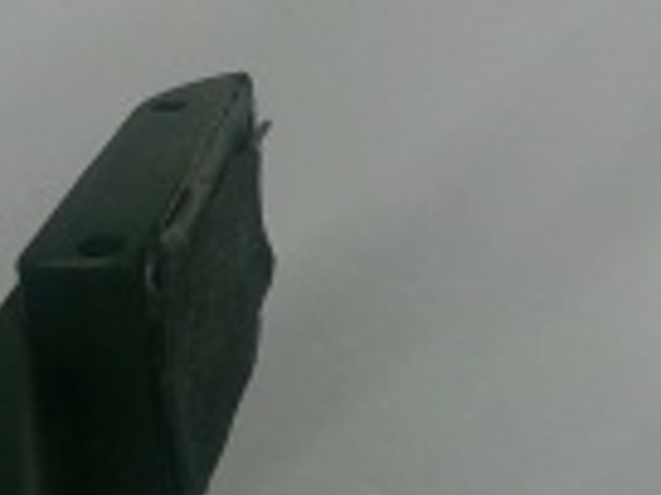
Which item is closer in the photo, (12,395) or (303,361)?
(12,395)

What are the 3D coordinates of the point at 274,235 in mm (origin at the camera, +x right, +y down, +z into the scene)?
(-9, -2, 187)

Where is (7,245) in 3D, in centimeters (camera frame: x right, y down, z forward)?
(-5.3, -0.1, 18.4)

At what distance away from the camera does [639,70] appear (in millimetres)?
200

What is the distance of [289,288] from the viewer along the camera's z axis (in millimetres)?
184

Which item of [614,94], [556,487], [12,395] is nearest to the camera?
[12,395]

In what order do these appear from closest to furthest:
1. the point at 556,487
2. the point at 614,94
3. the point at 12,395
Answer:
the point at 12,395, the point at 556,487, the point at 614,94

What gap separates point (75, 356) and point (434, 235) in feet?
0.38

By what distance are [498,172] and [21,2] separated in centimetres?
9.2

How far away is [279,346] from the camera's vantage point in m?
0.18

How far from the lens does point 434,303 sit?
185 millimetres

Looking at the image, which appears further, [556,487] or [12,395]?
[556,487]

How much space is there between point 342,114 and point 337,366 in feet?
0.15

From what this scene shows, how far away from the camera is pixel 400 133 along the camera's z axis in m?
0.19

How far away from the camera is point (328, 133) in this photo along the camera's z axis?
7.59 inches

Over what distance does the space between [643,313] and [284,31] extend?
84 millimetres

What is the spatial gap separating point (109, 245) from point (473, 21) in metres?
0.14

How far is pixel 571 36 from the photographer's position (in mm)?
201

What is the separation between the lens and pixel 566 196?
0.19 m

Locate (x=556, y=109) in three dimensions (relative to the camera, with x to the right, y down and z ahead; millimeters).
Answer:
(43, -26, 196)

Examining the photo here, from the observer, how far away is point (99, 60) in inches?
7.65
